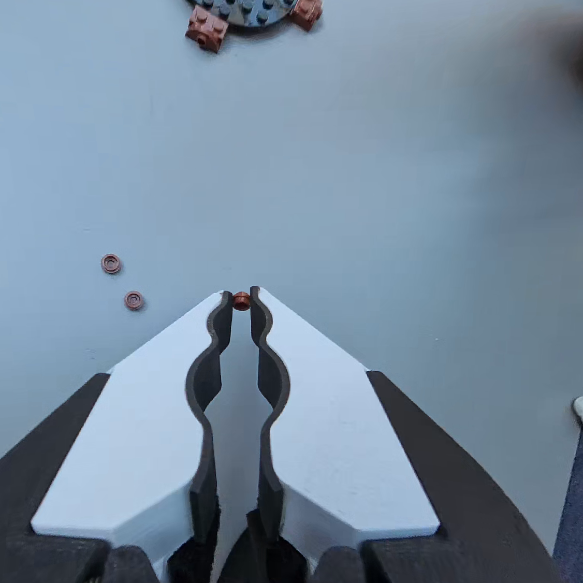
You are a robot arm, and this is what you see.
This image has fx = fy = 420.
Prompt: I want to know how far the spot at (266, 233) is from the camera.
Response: 199 millimetres

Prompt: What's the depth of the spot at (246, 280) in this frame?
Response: 192 millimetres

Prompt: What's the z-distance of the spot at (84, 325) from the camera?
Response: 162 millimetres

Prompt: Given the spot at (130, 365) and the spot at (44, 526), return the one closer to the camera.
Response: the spot at (44, 526)

